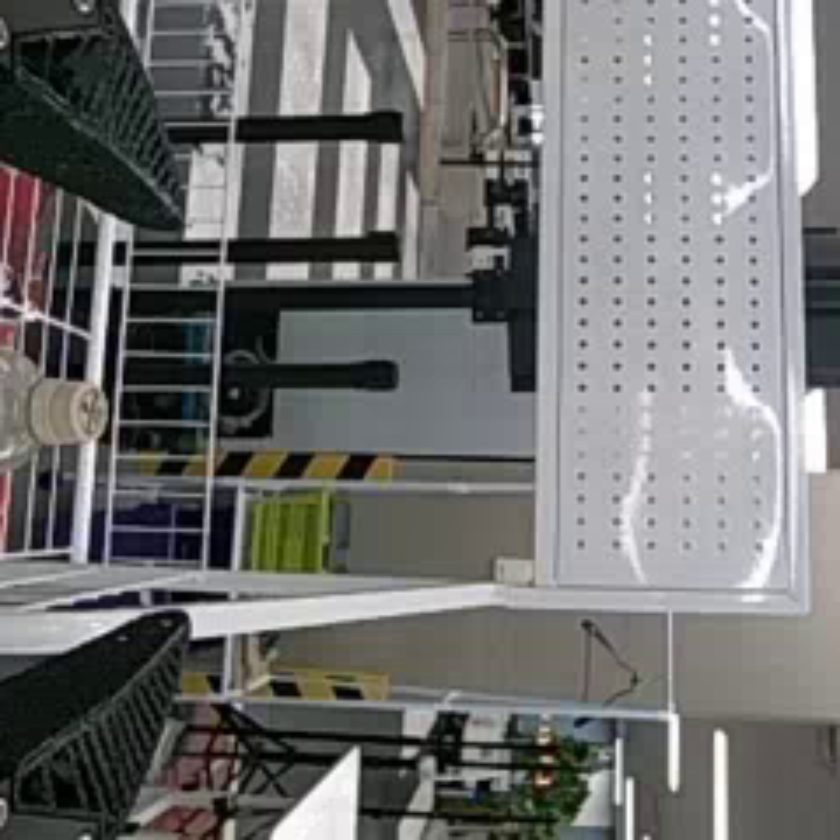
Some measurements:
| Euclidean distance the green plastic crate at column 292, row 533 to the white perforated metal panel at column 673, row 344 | 1.541 m. |
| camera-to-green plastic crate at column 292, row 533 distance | 1.919 m. |
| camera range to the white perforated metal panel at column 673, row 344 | 0.556 m. |
